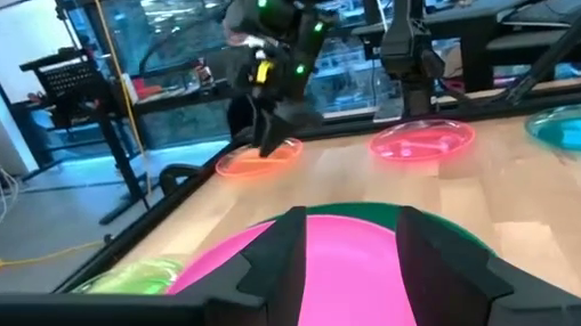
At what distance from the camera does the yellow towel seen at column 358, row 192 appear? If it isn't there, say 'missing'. missing
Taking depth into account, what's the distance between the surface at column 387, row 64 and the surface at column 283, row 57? approx. 22.6 centimeters
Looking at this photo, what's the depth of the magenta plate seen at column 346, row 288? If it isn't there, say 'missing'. approx. 27.7 centimeters
